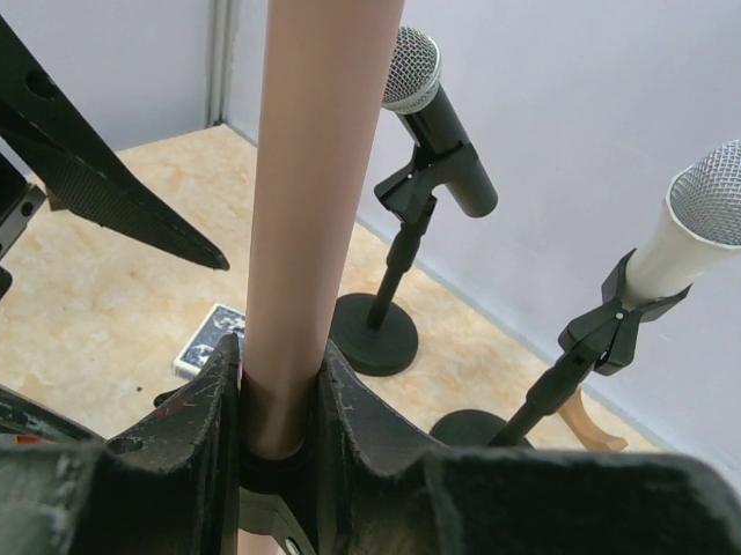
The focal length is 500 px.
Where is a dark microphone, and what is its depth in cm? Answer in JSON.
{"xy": [417, 101], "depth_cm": 32.4}
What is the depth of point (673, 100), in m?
0.441
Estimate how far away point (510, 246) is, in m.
0.602
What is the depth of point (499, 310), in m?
0.632
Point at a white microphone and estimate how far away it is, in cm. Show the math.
Location: (724, 214)
Endpoints: (678, 176), (724, 258)
Apparent span = √((724 - 678)² + (258 - 176)²) = 94 px
Real span ≈ 4.4 cm
Depth = focal length · real span / apparent span = 500 · 4.4 / 94 = 23.4 cm
